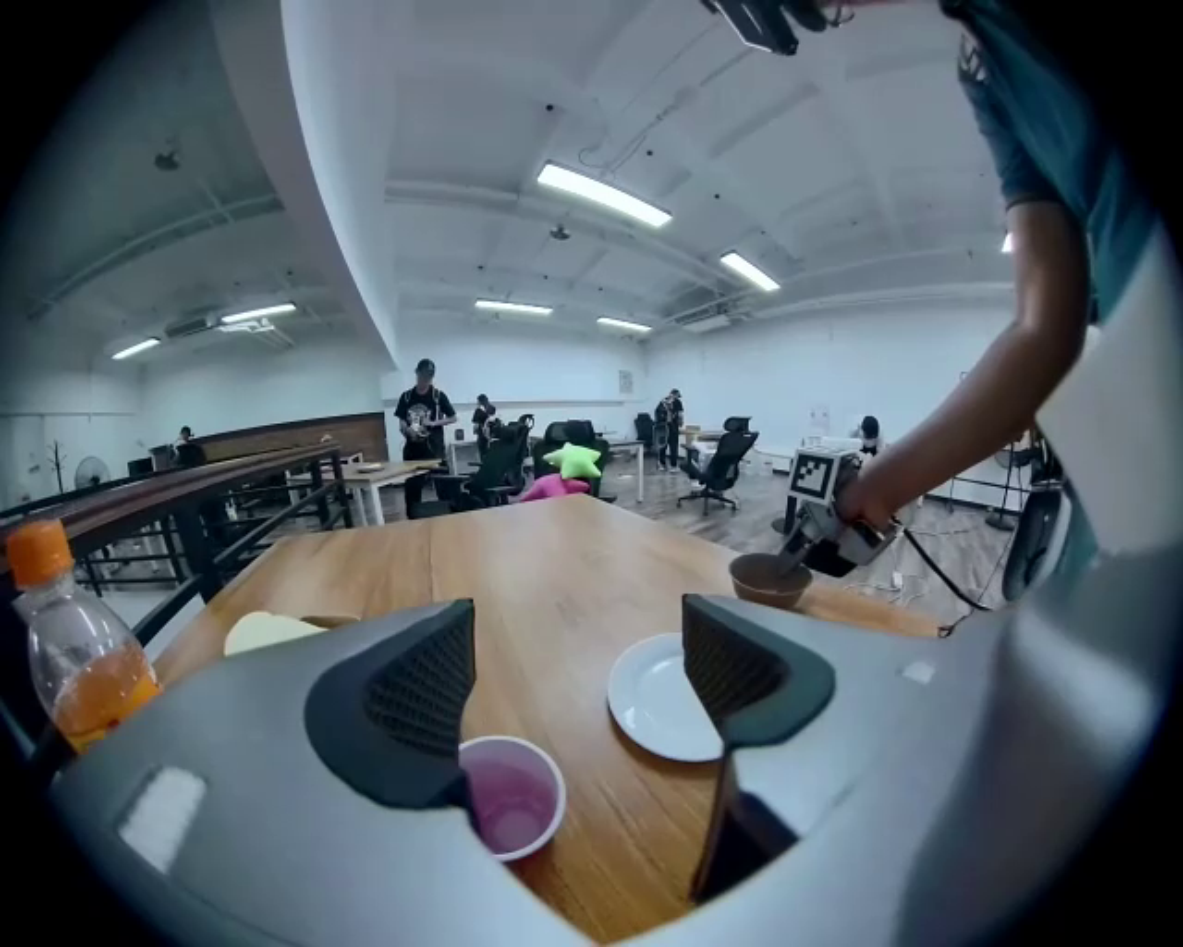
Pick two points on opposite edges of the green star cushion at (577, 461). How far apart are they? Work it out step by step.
Actual span: about 30.6 cm
Edge pixels: (546, 461), (594, 461)
Span in the image = 594 - 546 = 48 px
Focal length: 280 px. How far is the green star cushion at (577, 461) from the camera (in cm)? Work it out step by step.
Depth = focal length * actual span / span in the image = 280 * 30.6 / 48 = 178.5 cm
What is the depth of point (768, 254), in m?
3.34
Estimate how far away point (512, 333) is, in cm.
555.3
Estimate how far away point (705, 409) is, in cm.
563.8
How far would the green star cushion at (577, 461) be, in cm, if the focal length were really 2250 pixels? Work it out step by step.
Depth = focal length * actual span / span in the image = 2250 * 30.6 / 48 = 1434.4 cm
